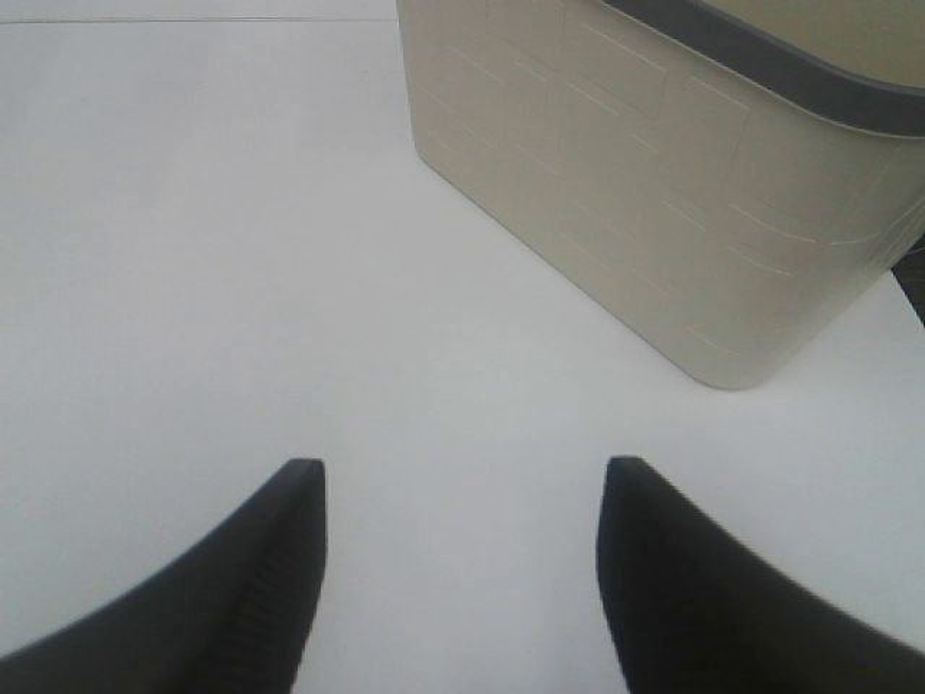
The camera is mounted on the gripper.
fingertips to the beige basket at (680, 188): 0.264 m.
